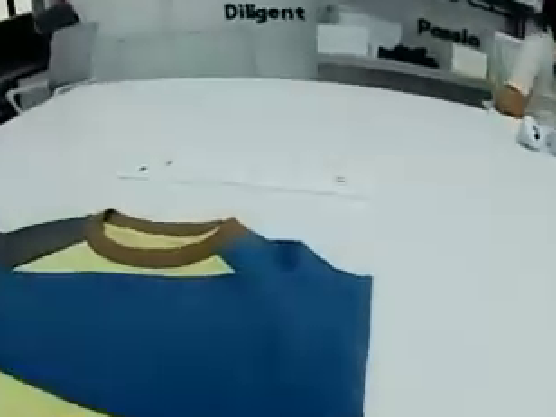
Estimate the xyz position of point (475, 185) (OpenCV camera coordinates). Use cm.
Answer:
(26.3, -3.7, 45.6)

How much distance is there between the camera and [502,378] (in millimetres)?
202

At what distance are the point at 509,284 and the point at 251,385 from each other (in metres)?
0.243

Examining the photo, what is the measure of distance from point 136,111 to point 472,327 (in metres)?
0.655

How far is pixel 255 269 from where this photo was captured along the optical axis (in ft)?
0.902

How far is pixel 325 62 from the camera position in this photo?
185.5 cm

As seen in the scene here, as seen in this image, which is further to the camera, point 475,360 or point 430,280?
point 430,280

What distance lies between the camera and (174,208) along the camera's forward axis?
35.6 centimetres

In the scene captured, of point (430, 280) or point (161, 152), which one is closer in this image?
point (430, 280)

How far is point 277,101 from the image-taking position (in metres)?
0.727

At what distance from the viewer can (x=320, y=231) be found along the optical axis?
1.093 ft

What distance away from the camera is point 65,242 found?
0.949ft

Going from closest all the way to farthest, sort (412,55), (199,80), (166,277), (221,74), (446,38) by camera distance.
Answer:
(166,277) → (199,80) → (221,74) → (412,55) → (446,38)

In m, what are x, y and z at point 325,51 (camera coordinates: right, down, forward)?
(0.278, -0.803, 1.845)

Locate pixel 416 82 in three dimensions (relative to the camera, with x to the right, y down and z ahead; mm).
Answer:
(919, -814, 2264)

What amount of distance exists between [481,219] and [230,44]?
856 millimetres

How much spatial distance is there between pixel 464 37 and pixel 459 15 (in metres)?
0.155

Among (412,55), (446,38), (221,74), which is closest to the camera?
(221,74)

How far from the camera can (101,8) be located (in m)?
2.104

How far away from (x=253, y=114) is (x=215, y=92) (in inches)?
7.80

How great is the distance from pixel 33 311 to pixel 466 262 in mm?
350

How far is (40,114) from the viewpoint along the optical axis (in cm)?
72.0

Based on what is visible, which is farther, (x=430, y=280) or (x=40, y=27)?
(x=40, y=27)
